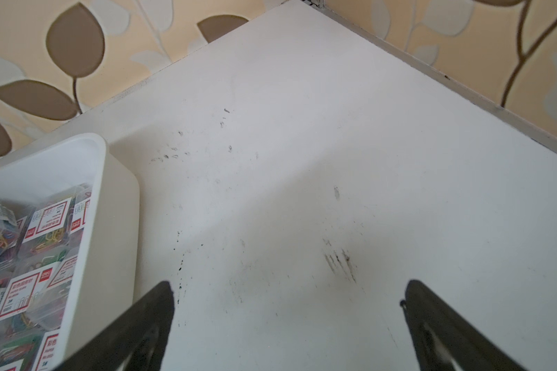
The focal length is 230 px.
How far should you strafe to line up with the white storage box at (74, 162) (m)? left: 0.255
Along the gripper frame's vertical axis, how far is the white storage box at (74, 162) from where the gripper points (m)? down: 0.035
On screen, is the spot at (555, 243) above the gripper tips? yes
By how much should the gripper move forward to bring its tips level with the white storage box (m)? 0.183
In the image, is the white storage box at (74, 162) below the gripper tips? no
